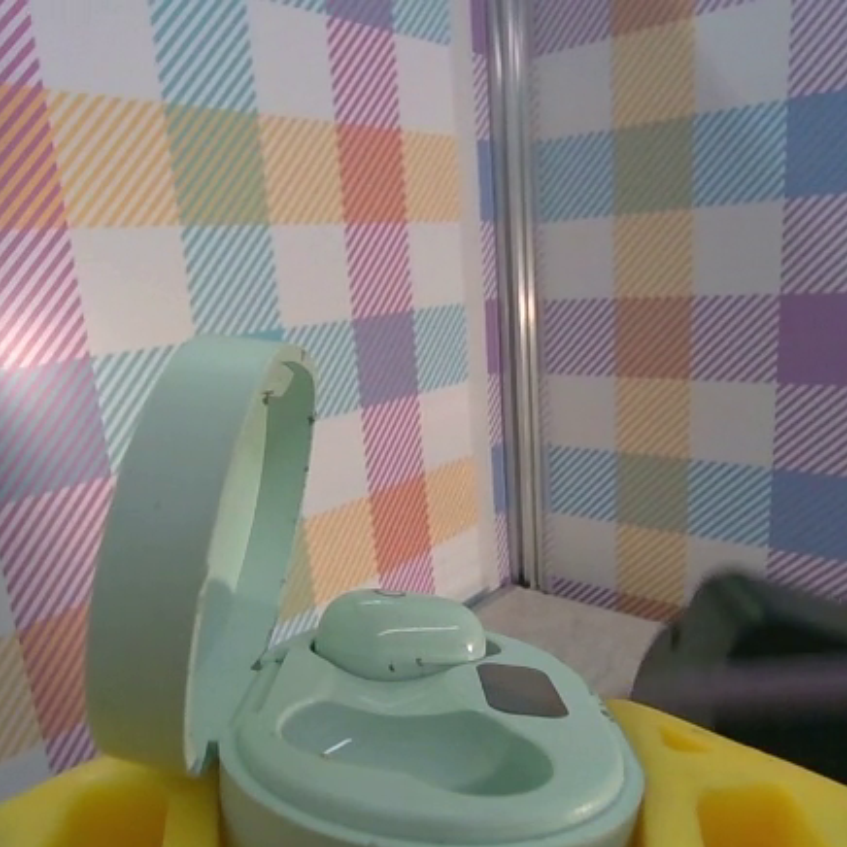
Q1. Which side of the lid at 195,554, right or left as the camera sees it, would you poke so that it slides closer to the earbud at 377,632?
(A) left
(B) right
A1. A

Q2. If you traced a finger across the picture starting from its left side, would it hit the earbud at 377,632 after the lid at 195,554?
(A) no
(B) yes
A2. B

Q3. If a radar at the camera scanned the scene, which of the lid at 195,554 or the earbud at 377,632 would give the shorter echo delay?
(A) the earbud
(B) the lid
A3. B

